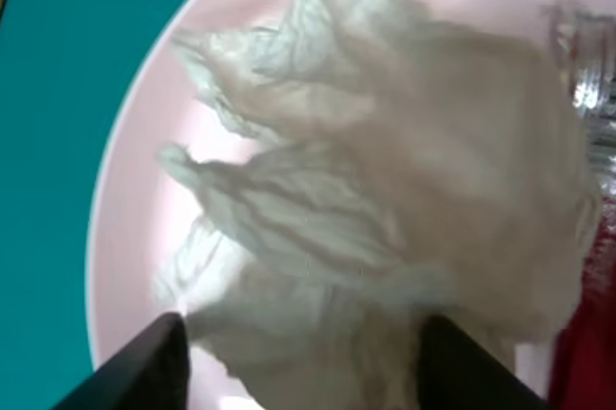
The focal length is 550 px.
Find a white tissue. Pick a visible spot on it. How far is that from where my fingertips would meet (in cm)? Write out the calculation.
Where the fingertips would meet: pixel (299, 345), depth: about 9.5 cm
White tissue: pixel (409, 211), depth: about 9.3 cm
Ahead = object depth - fingertip depth = 9.3 - 9.5 = -0.2 cm
Right of the fingertips: about 1.9 cm
Down from the fingertips: about -2.3 cm
Straight-line distance = sqrt(ahead^2 + right^2 + down^2) = sqrt((-0.2)^2 + 1.9^2 + (-2.3)^2) = 3.0 cm
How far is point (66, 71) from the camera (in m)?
0.17
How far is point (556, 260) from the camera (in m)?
0.10
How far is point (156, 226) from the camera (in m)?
0.14
